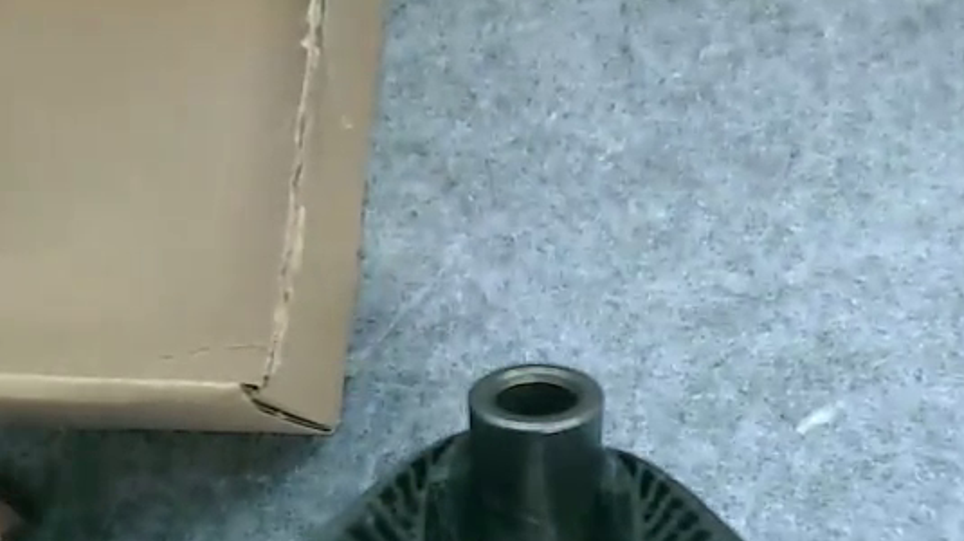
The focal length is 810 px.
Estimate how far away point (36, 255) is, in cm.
20.9
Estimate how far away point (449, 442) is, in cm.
12.3
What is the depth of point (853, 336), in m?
0.205
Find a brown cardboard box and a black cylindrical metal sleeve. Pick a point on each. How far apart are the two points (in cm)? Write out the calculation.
Brown cardboard box: pixel (184, 26), depth ≈ 22.7 cm
Black cylindrical metal sleeve: pixel (536, 451), depth ≈ 10.8 cm
Gap in the image plane ≈ 14.3 cm
Depth gap = 22.7 - 10.8 = 11.9 cm
Total distance = √(gap in the image plane² + depth gap²) = √(14.3² + 11.9²) = 18.6 cm
